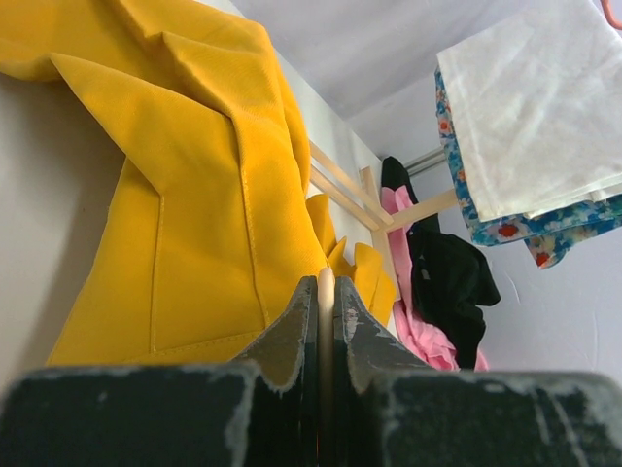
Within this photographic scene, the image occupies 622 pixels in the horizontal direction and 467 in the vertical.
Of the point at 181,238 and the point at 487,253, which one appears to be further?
the point at 487,253

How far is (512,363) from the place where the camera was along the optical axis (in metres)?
0.763

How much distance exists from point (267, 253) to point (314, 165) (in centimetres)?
40.8

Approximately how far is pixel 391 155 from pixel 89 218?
31.29 inches

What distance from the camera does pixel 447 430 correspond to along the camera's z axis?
0.030 meters

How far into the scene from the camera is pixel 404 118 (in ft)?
2.901

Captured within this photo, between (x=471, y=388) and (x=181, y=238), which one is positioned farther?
(x=181, y=238)

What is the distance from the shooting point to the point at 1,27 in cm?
27.3

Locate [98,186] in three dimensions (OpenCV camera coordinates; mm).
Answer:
(-146, -33, 297)

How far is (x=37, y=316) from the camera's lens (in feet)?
0.764

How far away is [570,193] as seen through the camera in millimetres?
374

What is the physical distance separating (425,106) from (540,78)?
16.42 inches

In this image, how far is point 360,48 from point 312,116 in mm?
154

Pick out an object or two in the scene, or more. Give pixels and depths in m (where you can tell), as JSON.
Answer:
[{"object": "skirt", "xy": [197, 195], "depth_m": 0.213}, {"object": "hanger", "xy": [327, 292]}]

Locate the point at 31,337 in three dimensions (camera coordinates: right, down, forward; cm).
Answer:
(-14.6, 5.4, 22.7)

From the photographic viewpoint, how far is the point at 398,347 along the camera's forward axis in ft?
0.281

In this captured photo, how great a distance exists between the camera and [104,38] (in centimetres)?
28.2

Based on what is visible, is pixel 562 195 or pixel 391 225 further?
pixel 391 225
